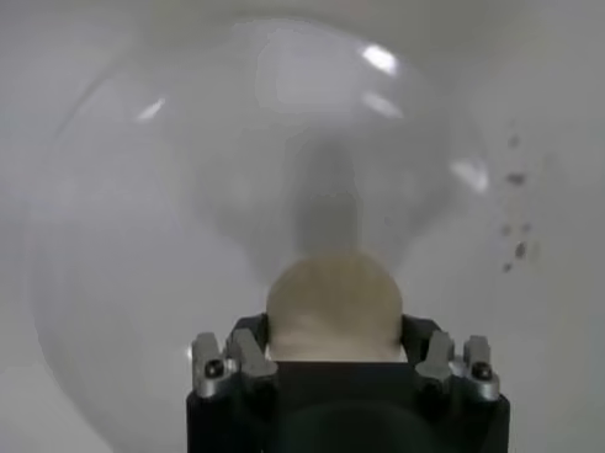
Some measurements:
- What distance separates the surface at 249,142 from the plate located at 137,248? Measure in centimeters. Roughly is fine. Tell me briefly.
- About 11 centimetres apart.
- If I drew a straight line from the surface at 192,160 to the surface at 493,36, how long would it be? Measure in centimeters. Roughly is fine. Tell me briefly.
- That's roughly 25 centimetres.
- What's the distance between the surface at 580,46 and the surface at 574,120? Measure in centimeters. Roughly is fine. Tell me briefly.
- My estimate is 6 centimetres.
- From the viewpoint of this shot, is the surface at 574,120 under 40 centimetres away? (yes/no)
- Yes.
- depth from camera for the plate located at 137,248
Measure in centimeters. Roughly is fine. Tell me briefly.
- Depth: 28 centimetres.
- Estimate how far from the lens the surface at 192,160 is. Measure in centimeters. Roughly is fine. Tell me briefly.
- I'd estimate 29 centimetres.
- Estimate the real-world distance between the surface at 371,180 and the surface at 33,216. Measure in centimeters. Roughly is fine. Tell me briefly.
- Best guess: 24 centimetres.
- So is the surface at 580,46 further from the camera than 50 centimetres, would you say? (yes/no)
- No.
